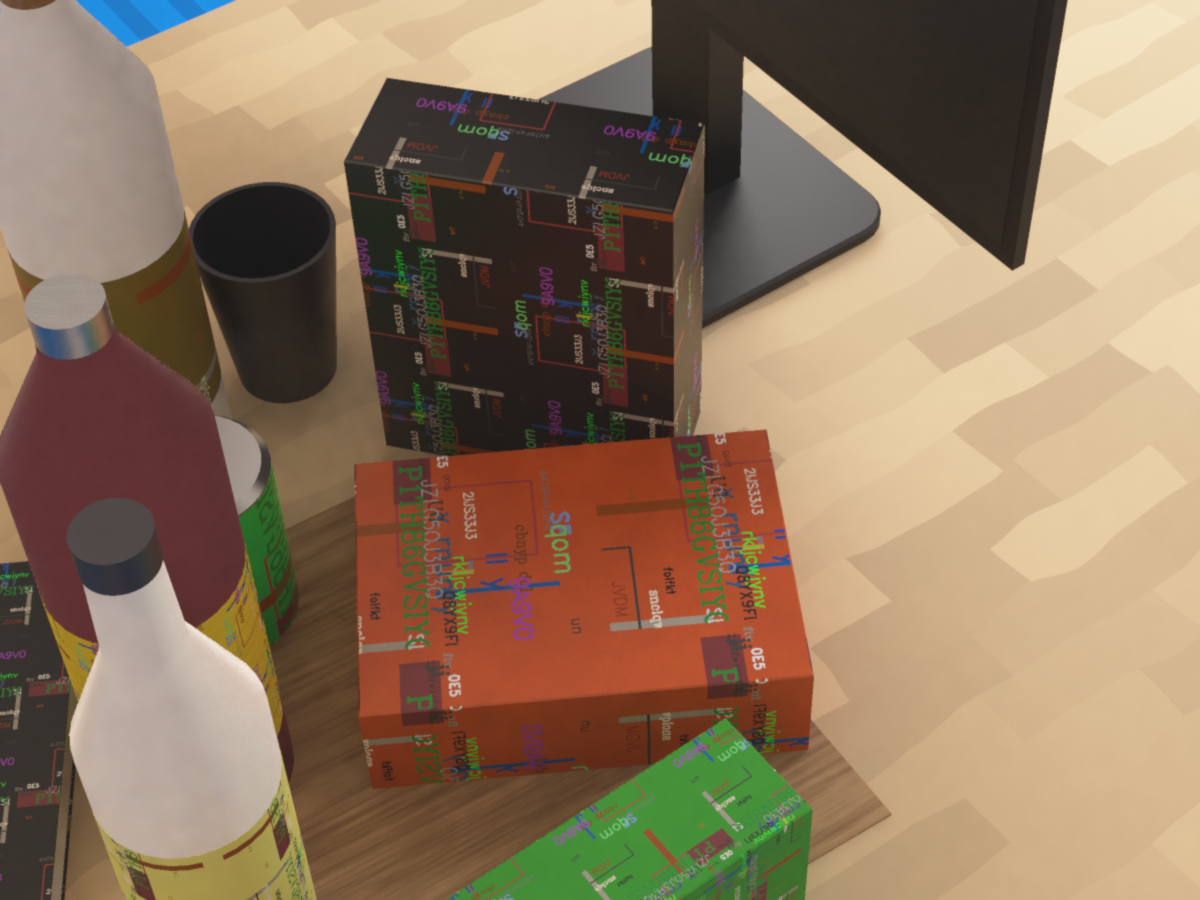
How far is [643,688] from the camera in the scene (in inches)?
38.58

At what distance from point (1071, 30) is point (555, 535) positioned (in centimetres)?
57.6

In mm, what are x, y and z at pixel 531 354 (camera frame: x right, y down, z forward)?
(-35, -48, 1084)

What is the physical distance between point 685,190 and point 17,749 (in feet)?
1.346

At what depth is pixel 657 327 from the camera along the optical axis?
41.19 inches

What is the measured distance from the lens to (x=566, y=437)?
1124 mm

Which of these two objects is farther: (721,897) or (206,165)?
(206,165)

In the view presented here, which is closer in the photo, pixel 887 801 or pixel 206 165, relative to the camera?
pixel 887 801

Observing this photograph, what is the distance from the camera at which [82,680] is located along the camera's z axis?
0.920 metres

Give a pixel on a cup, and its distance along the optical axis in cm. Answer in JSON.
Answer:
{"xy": [281, 309], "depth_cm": 112.7}

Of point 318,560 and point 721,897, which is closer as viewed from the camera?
point 721,897

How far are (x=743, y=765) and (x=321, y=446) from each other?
351 mm

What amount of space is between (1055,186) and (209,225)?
1.662ft

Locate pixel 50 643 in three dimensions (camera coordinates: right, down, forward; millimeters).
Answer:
(-270, 95, 1054)

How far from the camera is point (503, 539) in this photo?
1.041 metres

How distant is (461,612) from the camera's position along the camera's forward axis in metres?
1.012

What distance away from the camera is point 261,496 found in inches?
39.62

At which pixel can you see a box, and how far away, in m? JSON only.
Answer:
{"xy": [574, 608], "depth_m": 1.012}

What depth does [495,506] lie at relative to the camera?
1.055 metres
